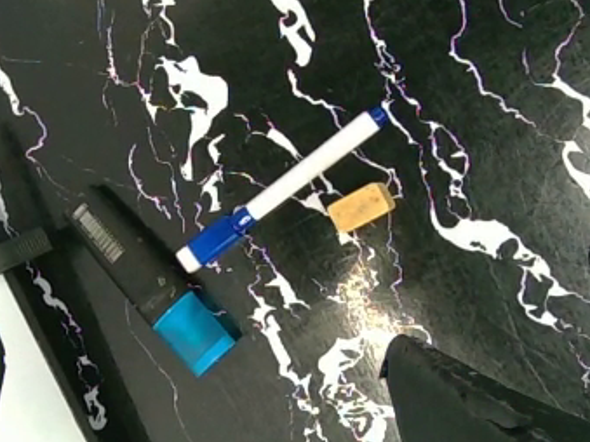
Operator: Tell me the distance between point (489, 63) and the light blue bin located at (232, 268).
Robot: This image doesn't seem to have a light blue bin in it.
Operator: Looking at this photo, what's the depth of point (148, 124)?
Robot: Roughly 32.5 cm from the viewpoint.
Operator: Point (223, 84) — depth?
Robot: Its depth is about 31.5 cm.
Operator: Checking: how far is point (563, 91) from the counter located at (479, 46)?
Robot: It's about 3.7 cm.
